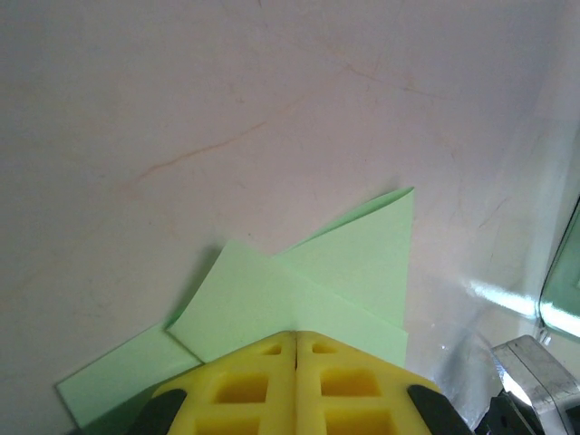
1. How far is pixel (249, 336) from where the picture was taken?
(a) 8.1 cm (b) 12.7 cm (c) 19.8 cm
a
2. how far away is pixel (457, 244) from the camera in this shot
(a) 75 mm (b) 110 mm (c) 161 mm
c
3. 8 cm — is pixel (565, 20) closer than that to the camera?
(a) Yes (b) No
b
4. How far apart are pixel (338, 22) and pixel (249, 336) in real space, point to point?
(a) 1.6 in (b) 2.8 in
b
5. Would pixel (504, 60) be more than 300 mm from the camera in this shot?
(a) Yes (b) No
b
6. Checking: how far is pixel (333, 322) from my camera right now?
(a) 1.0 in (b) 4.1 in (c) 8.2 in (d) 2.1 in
b
